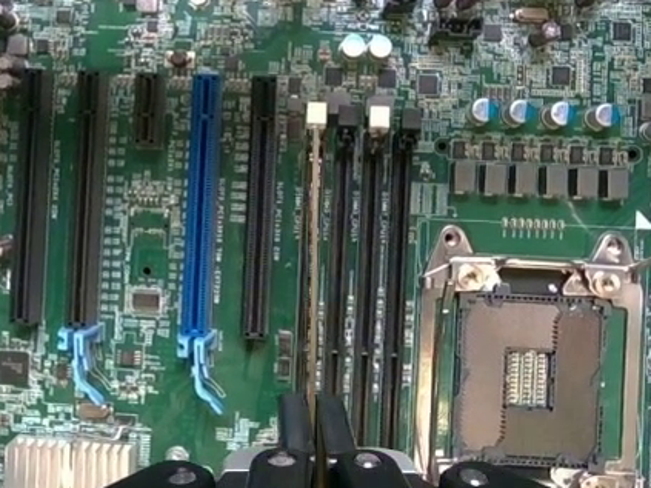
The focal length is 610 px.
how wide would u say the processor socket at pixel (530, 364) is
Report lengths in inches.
About 1.9 in.
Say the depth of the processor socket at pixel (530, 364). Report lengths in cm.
About 20.9 cm.
